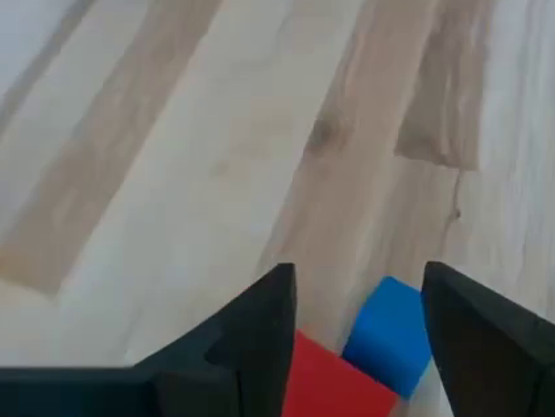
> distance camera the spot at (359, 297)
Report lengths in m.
Close to 0.180 m.
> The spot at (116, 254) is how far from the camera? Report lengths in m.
It's 0.215 m away.
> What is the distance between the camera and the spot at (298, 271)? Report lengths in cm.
Looks like 19.1 cm.
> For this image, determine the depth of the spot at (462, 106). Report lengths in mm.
Looks like 210 mm.
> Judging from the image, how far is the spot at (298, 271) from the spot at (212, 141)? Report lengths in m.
That's roughly 0.088 m.
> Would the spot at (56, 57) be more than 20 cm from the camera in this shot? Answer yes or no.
yes
